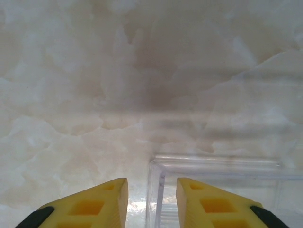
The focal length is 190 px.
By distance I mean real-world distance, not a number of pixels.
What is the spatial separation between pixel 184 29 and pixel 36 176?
155 millimetres

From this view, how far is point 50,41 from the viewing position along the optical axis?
12.8 cm

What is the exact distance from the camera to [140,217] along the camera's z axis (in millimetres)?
151

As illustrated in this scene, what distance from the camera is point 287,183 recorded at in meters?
0.151

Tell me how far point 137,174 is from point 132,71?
0.078 meters

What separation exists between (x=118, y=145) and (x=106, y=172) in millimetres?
24

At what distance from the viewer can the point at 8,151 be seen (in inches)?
5.46

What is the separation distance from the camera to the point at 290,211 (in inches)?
6.10

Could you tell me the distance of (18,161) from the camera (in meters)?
0.140

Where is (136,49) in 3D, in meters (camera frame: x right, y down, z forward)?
(-0.010, -0.046, 0.131)

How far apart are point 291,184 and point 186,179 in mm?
121

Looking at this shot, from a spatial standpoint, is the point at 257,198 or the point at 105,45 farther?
the point at 257,198

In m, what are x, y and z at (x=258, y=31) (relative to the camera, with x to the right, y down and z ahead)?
(0.076, -0.060, 0.132)

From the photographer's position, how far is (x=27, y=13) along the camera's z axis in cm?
12.4

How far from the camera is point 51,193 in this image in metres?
0.145
